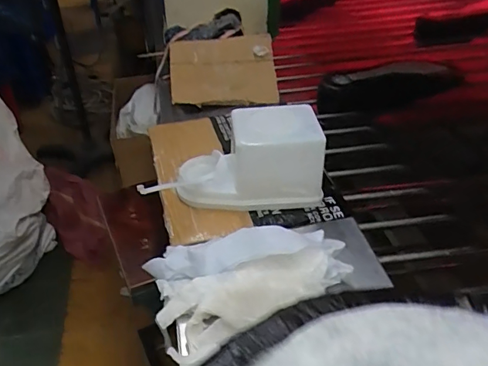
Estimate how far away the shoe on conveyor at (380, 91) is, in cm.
92.3
